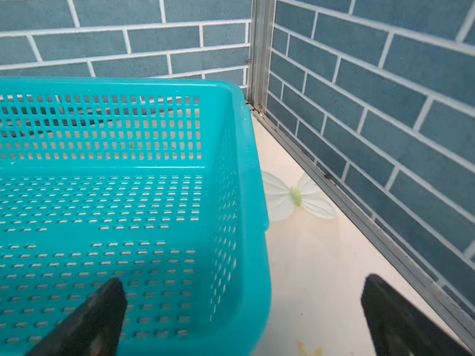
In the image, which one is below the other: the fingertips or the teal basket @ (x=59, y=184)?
the fingertips
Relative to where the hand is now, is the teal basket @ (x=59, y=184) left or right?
left
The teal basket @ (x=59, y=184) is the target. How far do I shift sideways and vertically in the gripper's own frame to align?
21.9 centimeters to the left, then 8.5 centimeters down
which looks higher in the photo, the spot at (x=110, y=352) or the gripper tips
the gripper tips
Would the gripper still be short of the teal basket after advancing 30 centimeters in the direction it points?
no
